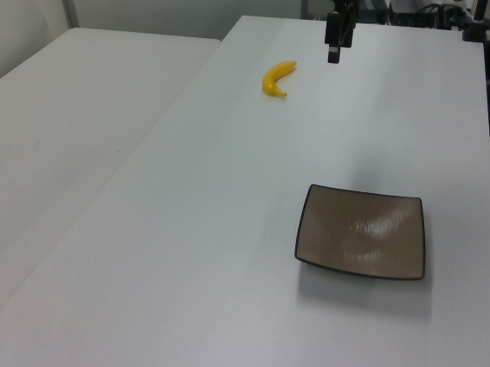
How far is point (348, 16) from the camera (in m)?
1.00
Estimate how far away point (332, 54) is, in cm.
102.3
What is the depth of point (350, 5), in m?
1.01
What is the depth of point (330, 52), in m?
1.02
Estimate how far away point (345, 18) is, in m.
1.00
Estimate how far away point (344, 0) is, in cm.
97.9
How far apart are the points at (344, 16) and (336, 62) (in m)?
0.09
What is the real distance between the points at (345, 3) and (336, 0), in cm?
1.9
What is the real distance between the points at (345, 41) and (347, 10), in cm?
10.4
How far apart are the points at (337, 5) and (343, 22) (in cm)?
3.4
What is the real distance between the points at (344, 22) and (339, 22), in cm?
4.2
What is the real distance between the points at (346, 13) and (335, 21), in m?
0.05
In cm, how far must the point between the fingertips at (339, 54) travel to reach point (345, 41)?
4.6
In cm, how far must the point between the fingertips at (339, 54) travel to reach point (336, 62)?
5.0
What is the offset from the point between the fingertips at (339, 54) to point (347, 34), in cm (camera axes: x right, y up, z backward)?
2.0, 4.5, -1.7
